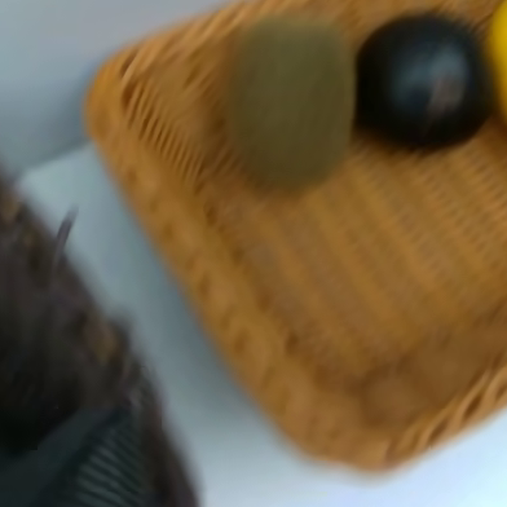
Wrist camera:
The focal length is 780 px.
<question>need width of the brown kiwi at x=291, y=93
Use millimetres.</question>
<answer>Approx. 55 millimetres</answer>
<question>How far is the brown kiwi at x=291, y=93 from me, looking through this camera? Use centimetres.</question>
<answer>Approx. 32.5 centimetres</answer>
